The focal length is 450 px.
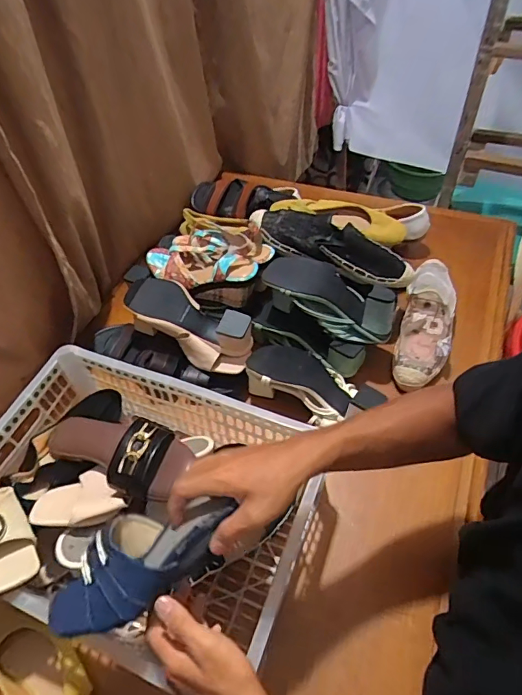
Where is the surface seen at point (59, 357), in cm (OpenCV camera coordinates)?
(-31.2, 1.6, 69.4)

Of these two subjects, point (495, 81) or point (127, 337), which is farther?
point (495, 81)

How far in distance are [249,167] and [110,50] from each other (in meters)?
0.613

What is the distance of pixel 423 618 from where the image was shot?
0.565m

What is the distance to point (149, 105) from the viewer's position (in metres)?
0.815

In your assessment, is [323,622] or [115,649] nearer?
[115,649]

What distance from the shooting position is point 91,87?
0.710 metres

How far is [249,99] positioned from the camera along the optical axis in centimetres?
99.0

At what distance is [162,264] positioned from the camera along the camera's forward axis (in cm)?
82.5

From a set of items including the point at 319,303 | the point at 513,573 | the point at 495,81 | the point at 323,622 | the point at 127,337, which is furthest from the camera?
the point at 495,81

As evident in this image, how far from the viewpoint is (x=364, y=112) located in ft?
3.789

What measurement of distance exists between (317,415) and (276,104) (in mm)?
750

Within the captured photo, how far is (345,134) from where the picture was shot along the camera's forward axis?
119.8 centimetres

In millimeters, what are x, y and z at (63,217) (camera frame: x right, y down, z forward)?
(-309, -204, 699)

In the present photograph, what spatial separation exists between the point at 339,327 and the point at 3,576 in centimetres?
54.9

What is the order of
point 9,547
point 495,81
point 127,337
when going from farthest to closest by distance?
point 495,81 → point 127,337 → point 9,547

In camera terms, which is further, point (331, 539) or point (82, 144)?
point (82, 144)

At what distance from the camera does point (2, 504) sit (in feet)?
1.741

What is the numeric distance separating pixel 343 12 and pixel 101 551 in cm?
102.6

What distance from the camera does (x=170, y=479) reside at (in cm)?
55.9

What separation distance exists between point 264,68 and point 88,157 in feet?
1.355

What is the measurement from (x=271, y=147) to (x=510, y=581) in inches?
44.42

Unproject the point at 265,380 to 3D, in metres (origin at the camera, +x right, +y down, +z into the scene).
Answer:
(0.007, 0.052, 0.698)
